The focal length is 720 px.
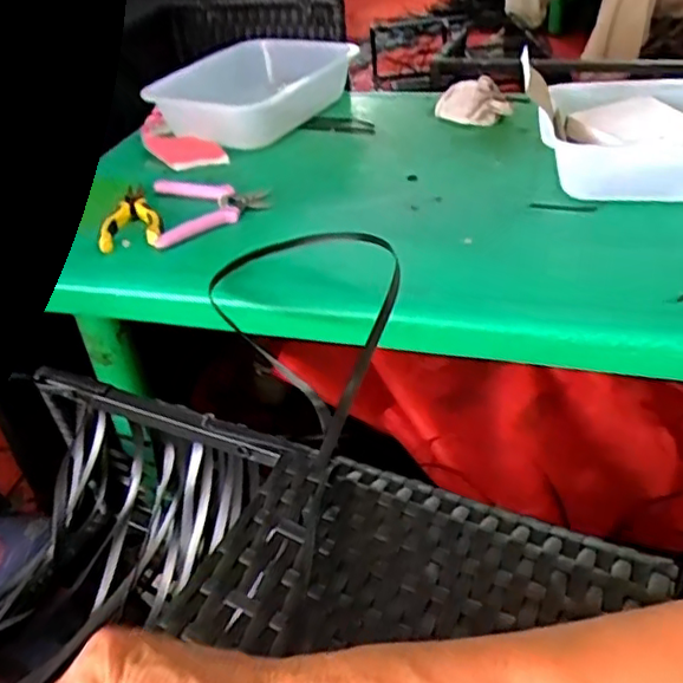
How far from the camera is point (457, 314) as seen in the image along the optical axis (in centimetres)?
60.7

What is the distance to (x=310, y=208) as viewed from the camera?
78.3cm

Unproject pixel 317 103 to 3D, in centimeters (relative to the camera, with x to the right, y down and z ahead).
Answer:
(-3.4, -33.3, 100.1)

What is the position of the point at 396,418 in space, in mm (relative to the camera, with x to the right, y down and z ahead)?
(77, 109, 1004)

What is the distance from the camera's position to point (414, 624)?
1.202 feet

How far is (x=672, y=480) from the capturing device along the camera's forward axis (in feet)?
2.96

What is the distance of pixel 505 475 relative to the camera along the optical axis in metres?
0.87

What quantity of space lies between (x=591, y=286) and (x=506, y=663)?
414 mm

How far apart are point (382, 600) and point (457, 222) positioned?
447 mm

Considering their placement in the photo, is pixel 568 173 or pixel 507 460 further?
pixel 507 460

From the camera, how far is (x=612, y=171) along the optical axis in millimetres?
719

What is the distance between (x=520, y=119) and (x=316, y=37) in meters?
0.37

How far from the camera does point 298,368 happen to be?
1015 millimetres

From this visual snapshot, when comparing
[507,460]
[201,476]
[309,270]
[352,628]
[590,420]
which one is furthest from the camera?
[590,420]

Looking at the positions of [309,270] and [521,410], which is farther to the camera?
[521,410]

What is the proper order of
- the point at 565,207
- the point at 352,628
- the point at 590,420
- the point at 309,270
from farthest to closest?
the point at 590,420, the point at 565,207, the point at 309,270, the point at 352,628

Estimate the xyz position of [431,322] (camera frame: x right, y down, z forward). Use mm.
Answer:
(78, -17, 614)

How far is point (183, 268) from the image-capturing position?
2.348 feet

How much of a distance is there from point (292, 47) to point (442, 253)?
558 millimetres

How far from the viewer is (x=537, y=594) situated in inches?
14.46

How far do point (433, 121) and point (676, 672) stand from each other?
2.724ft

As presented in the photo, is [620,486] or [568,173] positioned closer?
[568,173]

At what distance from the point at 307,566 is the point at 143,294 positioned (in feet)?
1.23
